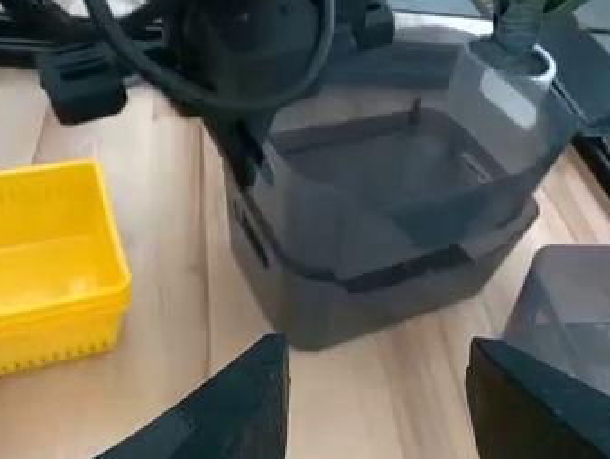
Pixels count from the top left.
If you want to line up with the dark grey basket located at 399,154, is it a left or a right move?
right
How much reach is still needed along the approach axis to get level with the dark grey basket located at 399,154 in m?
0.369
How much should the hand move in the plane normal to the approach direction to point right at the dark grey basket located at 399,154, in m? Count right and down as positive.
(0.043, 0.034)
